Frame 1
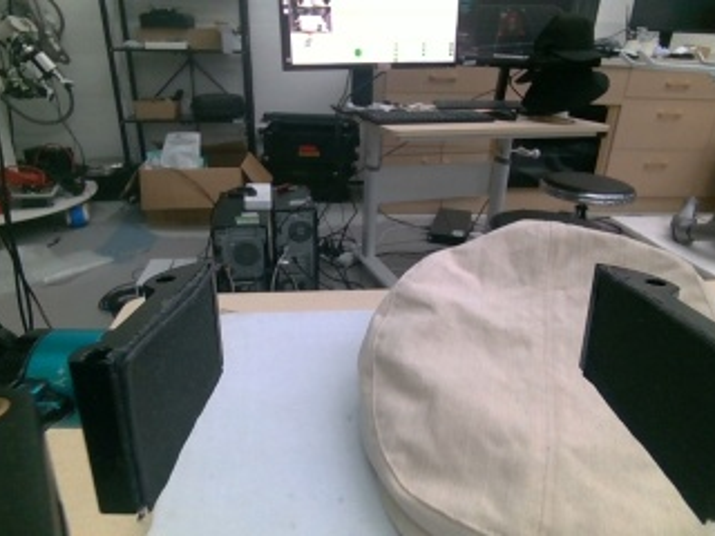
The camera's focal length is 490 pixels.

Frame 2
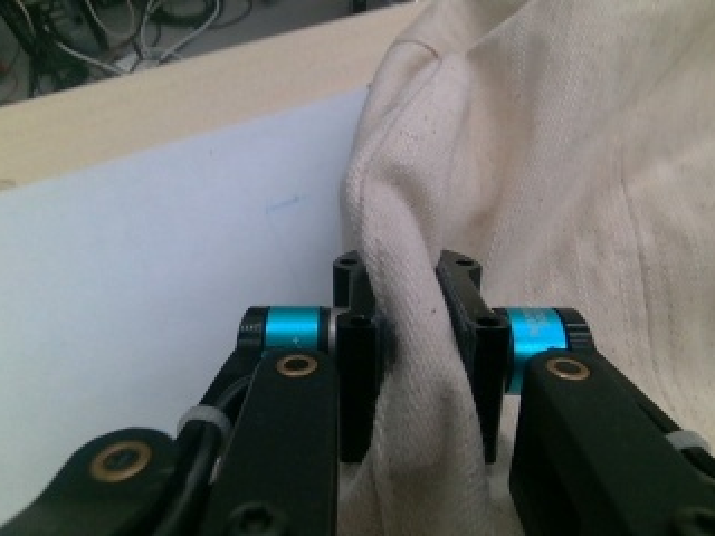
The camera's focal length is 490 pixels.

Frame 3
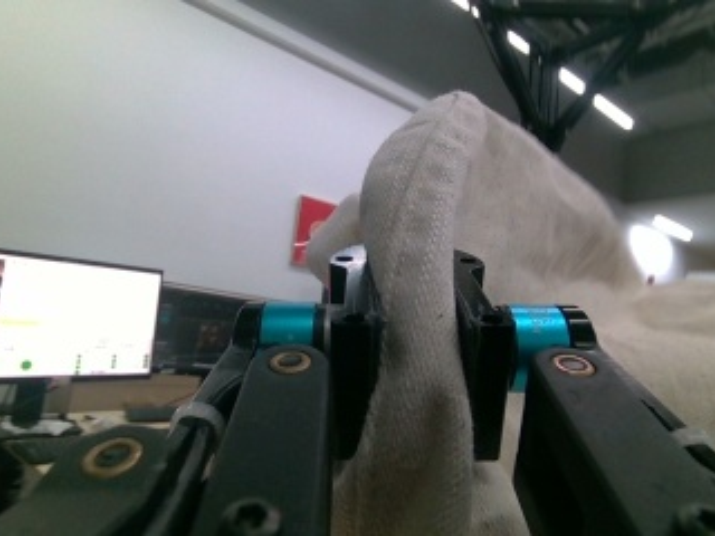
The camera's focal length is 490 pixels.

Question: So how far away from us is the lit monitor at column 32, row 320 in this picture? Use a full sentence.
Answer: The lit monitor at column 32, row 320 sits 135 cm from the camera.

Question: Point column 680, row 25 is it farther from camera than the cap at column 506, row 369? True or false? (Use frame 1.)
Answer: True.

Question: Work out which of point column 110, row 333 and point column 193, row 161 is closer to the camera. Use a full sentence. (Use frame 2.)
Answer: Out of point column 110, row 333 and point column 193, row 161, closest to the camera is point column 110, row 333.

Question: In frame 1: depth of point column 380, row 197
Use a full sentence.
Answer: Relative to the camera, point column 380, row 197 sits at a depth of 193 cm.

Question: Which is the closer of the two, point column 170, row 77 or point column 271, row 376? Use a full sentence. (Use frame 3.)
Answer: Of point column 271, row 376 and point column 170, row 77, the one nearer the lens is point column 271, row 376.

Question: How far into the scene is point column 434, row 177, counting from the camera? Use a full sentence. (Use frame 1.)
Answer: Point column 434, row 177 appears at a camera distance of 198 cm.

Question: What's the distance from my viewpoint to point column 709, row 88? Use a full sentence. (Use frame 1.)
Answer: Point column 709, row 88 appears at a camera distance of 257 cm.

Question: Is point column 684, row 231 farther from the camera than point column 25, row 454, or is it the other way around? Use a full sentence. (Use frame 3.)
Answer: Comparing point column 25, row 454 and point column 684, row 231, the more distant object is point column 684, row 231.

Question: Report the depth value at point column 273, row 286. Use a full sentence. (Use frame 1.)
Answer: The distance from the camera to point column 273, row 286 is 162 cm.

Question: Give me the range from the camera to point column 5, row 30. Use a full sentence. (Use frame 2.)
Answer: In camera coordinates, point column 5, row 30 has a depth of 125 cm.

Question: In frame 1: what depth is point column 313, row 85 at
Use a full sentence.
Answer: As far as I can tell, point column 313, row 85 is 290 cm from the camera.

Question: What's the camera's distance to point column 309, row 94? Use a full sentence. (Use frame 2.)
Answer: The camera sees point column 309, row 94 at a depth of 23 cm.

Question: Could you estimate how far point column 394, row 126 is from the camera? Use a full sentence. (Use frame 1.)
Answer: Point column 394, row 126 sits 146 cm from the camera.

